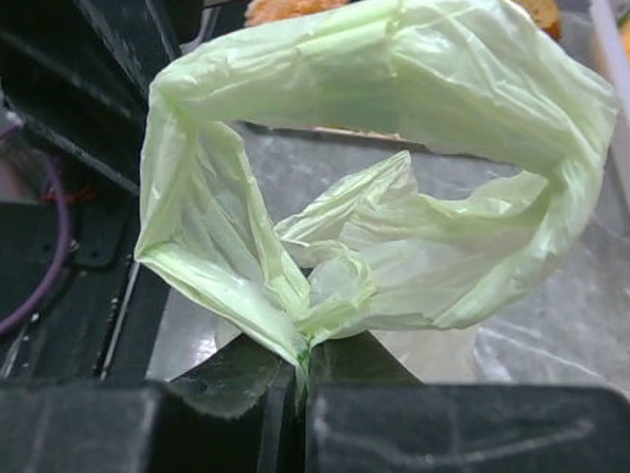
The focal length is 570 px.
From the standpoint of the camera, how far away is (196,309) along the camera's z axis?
45.2 cm

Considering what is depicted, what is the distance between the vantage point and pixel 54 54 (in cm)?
13.2

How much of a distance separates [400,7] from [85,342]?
42.2cm

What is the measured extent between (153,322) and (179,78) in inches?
15.27

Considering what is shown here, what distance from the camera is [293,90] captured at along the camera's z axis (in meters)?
0.09

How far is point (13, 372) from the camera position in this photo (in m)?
0.43

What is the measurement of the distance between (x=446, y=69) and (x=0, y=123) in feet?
1.79

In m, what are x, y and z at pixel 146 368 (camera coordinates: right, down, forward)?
(-0.127, 0.099, 0.435)

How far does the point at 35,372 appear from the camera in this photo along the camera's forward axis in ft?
1.41

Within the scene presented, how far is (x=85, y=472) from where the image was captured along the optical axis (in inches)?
1.26

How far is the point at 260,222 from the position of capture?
0.11m

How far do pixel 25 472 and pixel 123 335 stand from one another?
44.0 cm

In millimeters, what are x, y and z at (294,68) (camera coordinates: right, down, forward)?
(-3, -25, 84)

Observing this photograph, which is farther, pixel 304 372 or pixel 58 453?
pixel 304 372

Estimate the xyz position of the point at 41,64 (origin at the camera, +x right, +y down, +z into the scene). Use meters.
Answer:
(-0.066, -0.041, 0.136)

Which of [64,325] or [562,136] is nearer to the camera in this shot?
[562,136]

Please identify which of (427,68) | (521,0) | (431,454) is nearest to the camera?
(431,454)

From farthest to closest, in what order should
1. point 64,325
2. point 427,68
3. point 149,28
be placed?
point 64,325 → point 149,28 → point 427,68

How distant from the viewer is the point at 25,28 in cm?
13.1

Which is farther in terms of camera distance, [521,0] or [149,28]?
[521,0]

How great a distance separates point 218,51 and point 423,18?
0.105 feet

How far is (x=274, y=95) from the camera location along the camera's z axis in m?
0.09
